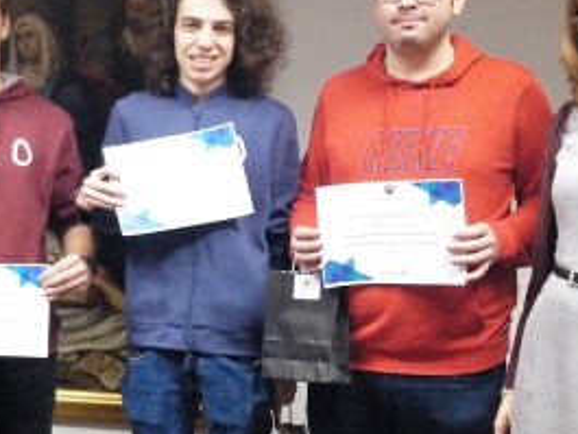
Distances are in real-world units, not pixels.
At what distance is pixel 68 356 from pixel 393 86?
160 cm

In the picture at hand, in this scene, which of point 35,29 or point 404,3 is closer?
point 404,3

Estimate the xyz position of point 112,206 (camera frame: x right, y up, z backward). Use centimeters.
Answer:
(-38, 2, -215)

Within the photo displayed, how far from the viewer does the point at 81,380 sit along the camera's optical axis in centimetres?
321

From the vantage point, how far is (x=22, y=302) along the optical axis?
7.15 ft

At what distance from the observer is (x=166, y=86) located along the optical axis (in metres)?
2.25

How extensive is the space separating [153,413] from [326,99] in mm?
783

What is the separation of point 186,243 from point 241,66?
1.37 feet

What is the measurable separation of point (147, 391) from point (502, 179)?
2.86ft

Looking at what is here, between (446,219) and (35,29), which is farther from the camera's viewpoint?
(35,29)

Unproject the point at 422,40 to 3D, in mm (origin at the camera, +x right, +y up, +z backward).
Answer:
(269, 359, -2044)

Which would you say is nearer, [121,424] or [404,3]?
[404,3]

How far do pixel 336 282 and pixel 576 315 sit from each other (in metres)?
0.51

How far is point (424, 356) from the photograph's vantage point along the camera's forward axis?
2.03 metres

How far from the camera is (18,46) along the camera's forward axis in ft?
10.3

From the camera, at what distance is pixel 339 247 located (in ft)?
6.70

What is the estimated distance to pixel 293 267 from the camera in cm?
224

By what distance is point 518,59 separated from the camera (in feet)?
9.94

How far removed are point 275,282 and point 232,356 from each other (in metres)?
0.19

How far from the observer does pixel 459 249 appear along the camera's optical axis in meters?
1.97

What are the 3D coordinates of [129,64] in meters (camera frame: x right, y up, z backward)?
(-0.50, 0.48, -3.10)
